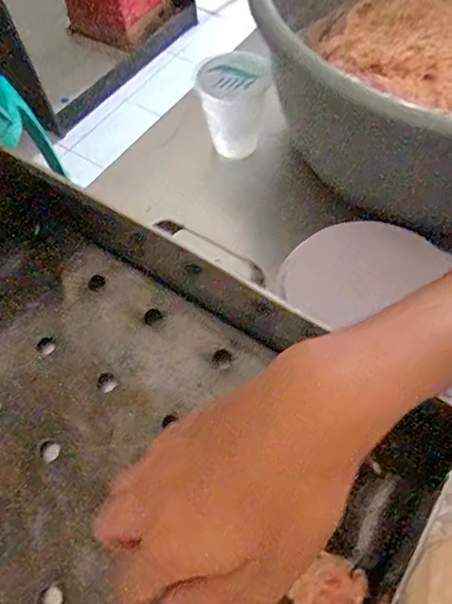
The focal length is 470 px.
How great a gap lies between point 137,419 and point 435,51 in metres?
0.409

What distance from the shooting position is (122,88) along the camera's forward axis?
2.181m

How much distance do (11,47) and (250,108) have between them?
1434 millimetres

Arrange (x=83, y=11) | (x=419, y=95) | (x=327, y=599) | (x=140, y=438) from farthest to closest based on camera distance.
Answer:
(x=83, y=11) → (x=419, y=95) → (x=140, y=438) → (x=327, y=599)

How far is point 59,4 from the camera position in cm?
212.7

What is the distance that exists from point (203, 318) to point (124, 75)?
206.0 cm

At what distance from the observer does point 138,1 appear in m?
2.029

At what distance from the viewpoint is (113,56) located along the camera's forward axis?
88.13 inches

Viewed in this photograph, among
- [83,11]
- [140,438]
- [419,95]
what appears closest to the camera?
[140,438]

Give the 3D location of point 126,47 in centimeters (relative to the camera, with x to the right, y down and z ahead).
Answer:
(-45.9, -117.0, 217.2)

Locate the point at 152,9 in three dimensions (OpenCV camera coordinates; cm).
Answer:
(-31.7, -125.7, 203.1)

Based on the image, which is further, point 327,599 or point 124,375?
point 124,375

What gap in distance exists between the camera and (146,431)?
1.154 feet

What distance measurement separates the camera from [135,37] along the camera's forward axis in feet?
6.954

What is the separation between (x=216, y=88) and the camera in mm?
434

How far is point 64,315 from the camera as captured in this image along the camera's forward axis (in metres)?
0.410

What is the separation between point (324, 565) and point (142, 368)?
0.188m

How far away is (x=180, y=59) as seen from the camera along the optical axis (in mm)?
2121

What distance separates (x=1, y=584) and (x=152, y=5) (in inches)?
88.46

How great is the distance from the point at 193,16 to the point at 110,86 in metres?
0.474

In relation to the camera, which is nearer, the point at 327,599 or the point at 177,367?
the point at 327,599

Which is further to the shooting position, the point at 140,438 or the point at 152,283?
the point at 152,283

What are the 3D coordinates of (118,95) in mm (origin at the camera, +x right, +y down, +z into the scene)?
(-497, -956, 2180)
